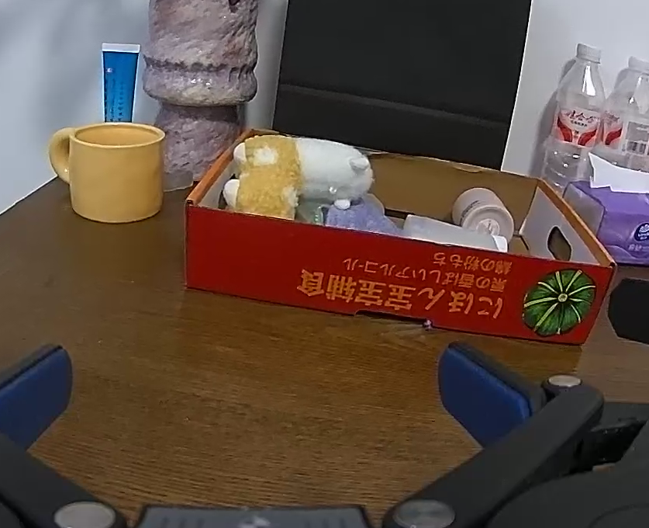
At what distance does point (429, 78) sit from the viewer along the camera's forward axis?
22.83 inches

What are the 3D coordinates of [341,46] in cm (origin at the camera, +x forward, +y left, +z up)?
(57.4, -2.1, 22.5)

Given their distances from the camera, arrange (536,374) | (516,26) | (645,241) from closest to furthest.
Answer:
(536,374), (516,26), (645,241)

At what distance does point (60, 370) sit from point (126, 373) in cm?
22.7

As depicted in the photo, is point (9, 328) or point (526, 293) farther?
point (526, 293)

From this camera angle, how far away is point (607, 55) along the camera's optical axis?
659 millimetres

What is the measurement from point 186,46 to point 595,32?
0.51m

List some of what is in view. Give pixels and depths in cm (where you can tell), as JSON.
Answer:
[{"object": "clear bottle", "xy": [447, 231]}, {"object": "black paper bag", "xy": [404, 33], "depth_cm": 56.4}, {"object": "yellow-and-white plush toy", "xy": [300, 167], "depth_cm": 49.2}, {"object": "yellow mug", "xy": [115, 172], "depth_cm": 50.8}, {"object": "red cardboard box", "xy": [369, 277], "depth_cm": 42.3}, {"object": "pink cylinder", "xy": [482, 210], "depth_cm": 55.6}]

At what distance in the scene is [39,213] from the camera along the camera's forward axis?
519 mm

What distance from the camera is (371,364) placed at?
1.280ft

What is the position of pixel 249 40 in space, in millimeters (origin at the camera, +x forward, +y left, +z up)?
(613, 82, 250)

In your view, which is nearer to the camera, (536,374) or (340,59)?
(536,374)

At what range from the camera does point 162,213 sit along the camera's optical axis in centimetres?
56.5

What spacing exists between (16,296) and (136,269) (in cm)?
10.4

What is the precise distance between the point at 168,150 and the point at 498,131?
1.224 ft

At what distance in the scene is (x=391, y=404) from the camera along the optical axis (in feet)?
1.17

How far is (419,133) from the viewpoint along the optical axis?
0.60 metres

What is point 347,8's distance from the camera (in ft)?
1.83
